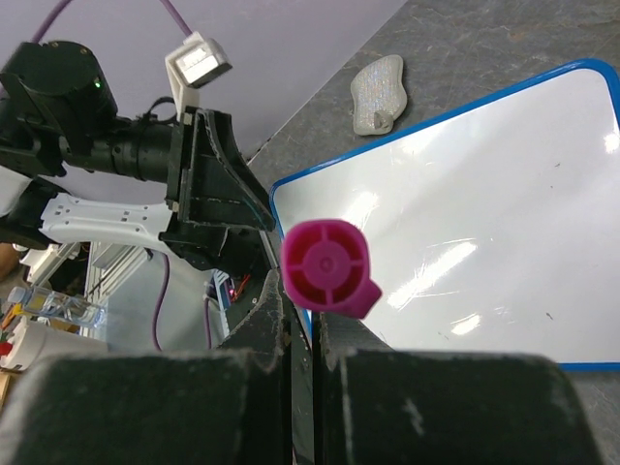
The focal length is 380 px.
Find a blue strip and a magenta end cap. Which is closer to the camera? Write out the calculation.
Blue strip: pixel (588, 63), depth ≈ 23.7 cm
Magenta end cap: pixel (325, 262), depth ≈ 8.1 cm
Depths: 8.1 < 23.7
Closer to the camera: magenta end cap
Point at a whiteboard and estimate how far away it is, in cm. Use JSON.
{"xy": [485, 205], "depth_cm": 28.9}
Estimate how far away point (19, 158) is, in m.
0.342
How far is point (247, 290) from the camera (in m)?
0.573
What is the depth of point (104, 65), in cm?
63.7
